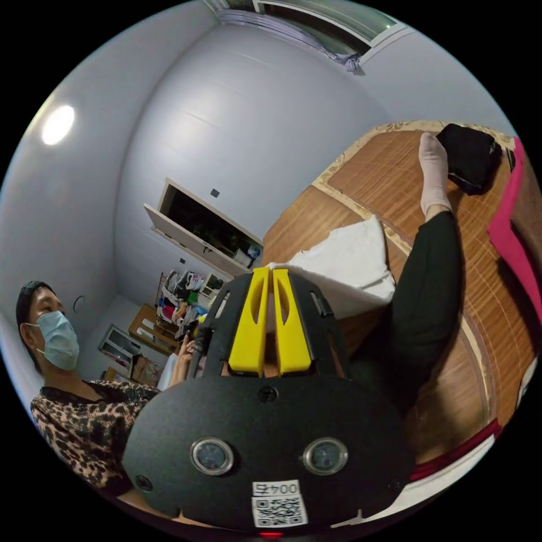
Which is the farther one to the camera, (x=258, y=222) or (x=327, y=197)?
(x=258, y=222)

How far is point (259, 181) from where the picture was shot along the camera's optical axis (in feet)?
6.489

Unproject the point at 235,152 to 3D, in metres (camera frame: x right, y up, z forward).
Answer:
(-0.464, 1.636, 1.711)

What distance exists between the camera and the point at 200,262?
301.5 centimetres

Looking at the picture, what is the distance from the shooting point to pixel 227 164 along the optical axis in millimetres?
1818

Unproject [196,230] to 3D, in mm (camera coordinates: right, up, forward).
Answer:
(-1501, 920, 2961)

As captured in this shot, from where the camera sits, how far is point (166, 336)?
13.191 feet

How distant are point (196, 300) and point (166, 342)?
2.572 meters

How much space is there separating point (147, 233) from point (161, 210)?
0.700 m

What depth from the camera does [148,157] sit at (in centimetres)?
163.4

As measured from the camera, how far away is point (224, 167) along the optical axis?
6.066 feet

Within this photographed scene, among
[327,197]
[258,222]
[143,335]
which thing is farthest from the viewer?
[143,335]

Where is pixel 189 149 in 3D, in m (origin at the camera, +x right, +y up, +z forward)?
(-1.136, 1.784, 1.641)

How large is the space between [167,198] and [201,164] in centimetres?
94.2

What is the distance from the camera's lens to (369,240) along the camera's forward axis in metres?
0.538

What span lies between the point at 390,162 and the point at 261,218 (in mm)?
1977

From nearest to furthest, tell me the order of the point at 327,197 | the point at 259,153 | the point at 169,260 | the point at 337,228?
the point at 337,228
the point at 327,197
the point at 259,153
the point at 169,260

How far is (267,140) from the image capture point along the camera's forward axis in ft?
5.196

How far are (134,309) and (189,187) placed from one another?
4.781 metres

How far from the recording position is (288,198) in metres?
2.110

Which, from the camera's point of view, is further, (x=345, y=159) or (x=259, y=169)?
(x=259, y=169)

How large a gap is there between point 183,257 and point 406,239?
3410 mm

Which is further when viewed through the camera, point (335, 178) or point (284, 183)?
point (284, 183)
